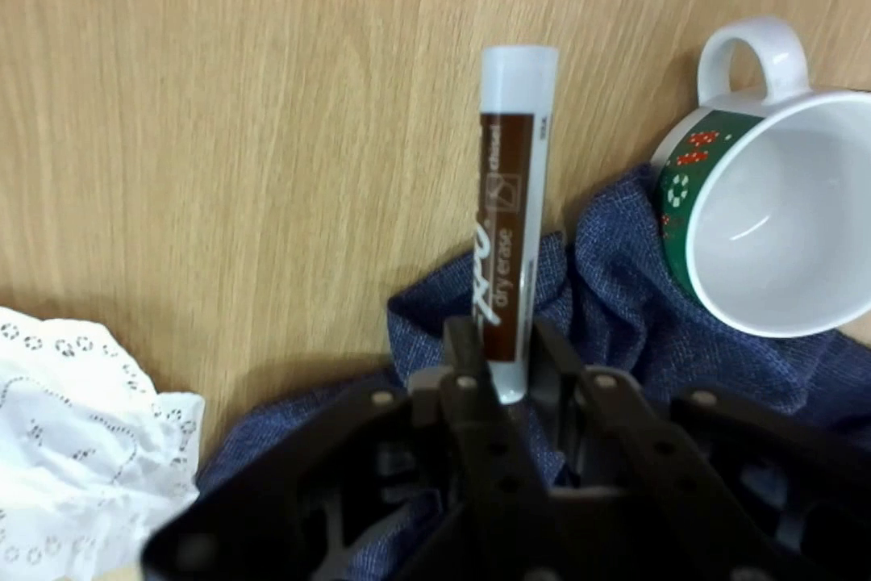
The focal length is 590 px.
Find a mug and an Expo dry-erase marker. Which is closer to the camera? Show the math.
Mug: pixel (798, 213), depth ~ 34.3 cm
Expo dry-erase marker: pixel (512, 185), depth ~ 13.8 cm
Depths: 13.8 < 34.3
Closer to the camera: Expo dry-erase marker
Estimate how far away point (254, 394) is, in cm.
40.3
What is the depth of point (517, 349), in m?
0.152
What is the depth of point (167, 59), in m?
0.319
